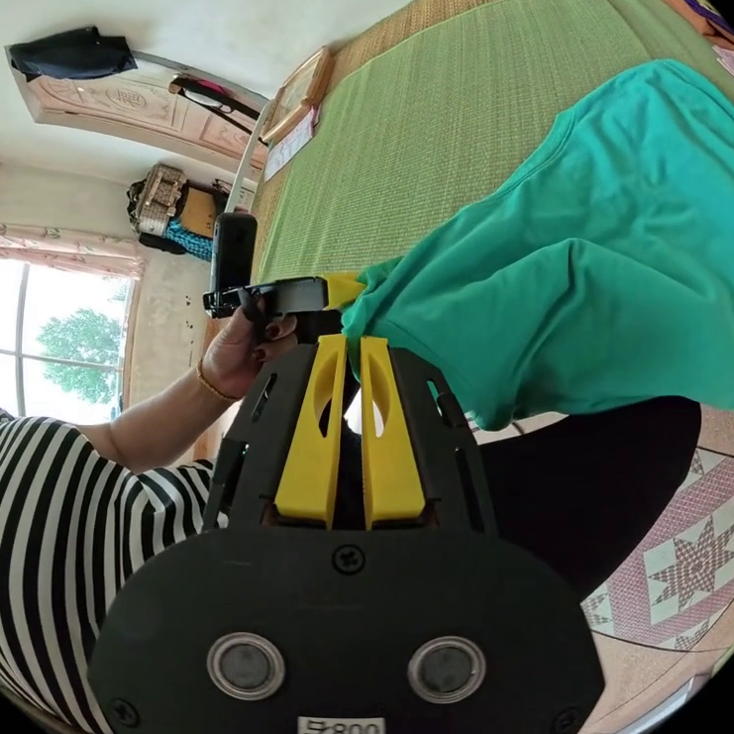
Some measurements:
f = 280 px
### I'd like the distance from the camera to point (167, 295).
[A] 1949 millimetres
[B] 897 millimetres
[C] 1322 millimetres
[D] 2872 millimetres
D

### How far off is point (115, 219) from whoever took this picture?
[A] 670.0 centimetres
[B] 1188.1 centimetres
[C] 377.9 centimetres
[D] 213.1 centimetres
D

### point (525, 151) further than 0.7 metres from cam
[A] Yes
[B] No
B

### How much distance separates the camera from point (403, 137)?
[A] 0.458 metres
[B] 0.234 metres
A

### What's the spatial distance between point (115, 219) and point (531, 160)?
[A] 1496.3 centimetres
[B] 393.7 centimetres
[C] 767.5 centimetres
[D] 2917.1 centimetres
B

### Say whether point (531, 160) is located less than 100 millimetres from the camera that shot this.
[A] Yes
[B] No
B

